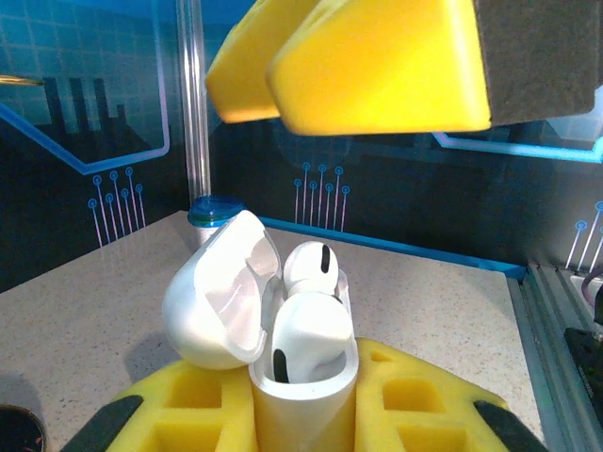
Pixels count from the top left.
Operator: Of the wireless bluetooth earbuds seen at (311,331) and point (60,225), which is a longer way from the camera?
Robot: point (60,225)
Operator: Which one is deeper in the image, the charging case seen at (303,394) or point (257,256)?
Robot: point (257,256)
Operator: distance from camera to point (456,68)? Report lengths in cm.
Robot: roughly 6 centimetres
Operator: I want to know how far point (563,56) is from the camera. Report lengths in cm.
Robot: roughly 7 centimetres
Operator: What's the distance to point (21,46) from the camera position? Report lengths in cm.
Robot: roughly 51 centimetres
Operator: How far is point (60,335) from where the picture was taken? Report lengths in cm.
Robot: roughly 45 centimetres
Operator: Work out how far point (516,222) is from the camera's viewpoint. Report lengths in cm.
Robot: roughly 67 centimetres
